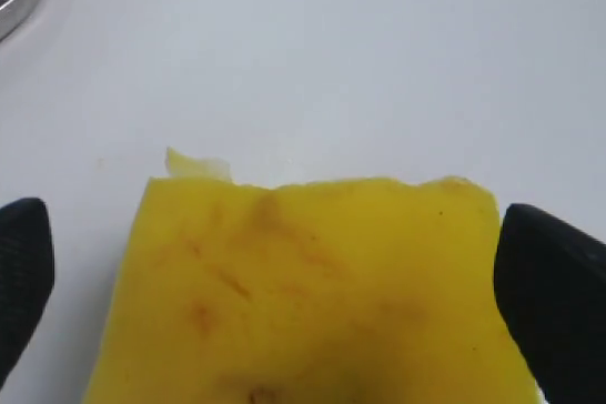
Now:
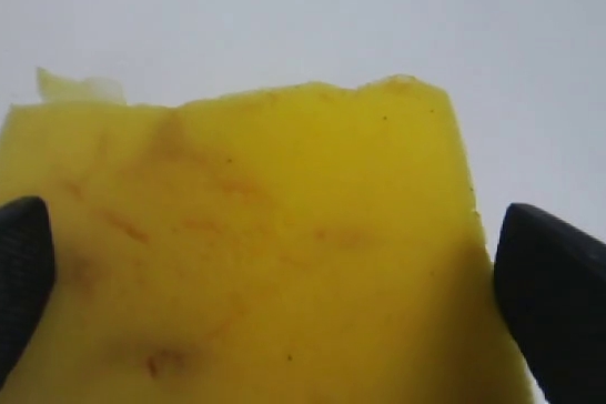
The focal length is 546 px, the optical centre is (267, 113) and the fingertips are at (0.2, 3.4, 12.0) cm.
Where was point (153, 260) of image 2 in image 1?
[252, 312]
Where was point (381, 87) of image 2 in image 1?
[438, 185]
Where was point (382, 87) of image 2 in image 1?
[439, 185]
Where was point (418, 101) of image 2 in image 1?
[469, 201]
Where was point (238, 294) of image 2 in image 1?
[317, 349]
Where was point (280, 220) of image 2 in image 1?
[352, 291]
